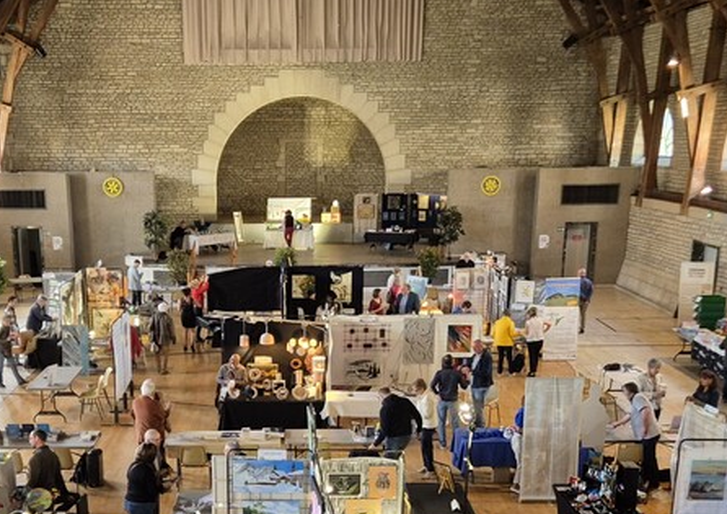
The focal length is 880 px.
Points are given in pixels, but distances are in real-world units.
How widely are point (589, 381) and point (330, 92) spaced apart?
1667 cm

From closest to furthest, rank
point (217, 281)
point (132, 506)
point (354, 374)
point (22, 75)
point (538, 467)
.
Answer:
point (132, 506) < point (538, 467) < point (354, 374) < point (217, 281) < point (22, 75)

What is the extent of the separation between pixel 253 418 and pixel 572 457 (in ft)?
12.2

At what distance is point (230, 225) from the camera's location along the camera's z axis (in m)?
25.7

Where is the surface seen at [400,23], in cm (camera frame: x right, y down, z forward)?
(92, -623, 2468)

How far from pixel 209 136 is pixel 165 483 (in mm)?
16409

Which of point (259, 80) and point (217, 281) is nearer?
point (217, 281)

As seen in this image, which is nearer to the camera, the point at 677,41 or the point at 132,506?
the point at 132,506

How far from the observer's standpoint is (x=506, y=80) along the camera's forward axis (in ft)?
83.1

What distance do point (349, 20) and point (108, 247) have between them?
8972 millimetres

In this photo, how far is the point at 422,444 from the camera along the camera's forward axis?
9.99 meters

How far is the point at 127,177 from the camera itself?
2388cm

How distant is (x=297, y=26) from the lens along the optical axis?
24500 millimetres

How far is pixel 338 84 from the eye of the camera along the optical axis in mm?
24900

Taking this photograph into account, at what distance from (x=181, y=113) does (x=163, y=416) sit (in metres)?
16.3

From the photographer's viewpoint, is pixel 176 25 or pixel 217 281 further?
pixel 176 25

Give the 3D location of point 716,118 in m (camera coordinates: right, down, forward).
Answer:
(7.44, -2.88, 19.93)

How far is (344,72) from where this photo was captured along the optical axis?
24.9 m

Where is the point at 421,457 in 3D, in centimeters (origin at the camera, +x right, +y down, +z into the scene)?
(69, 243, 1058)

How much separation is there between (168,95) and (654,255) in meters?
13.4

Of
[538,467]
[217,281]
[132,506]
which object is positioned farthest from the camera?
[217,281]

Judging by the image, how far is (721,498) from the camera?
24.0 feet

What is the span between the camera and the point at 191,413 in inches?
481
